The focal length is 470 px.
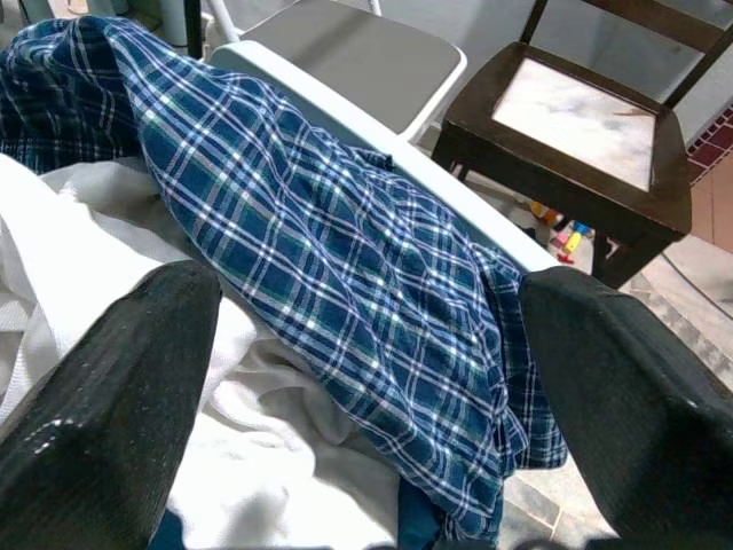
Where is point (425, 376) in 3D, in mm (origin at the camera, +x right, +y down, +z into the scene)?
(26, 46, 203)

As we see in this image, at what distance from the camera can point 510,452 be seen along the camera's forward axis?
0.774 feet

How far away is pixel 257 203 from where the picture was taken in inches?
7.07

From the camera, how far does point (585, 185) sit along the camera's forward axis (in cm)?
71.7

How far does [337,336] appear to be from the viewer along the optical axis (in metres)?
0.179

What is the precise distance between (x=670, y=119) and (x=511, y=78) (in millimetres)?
312

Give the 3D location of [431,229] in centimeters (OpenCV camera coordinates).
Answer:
(3.4, -2.1, 24.3)

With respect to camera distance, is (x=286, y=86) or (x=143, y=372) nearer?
(x=143, y=372)

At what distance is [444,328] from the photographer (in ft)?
0.687

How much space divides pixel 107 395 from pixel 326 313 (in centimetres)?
12.0

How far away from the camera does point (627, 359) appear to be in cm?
6.7

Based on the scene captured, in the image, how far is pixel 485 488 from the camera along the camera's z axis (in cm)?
21.8

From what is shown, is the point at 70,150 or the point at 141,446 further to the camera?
the point at 70,150

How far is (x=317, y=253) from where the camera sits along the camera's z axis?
7.29 inches

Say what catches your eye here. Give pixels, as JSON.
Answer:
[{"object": "plaid shirt", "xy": [331, 264]}]

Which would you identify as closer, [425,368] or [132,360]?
[132,360]
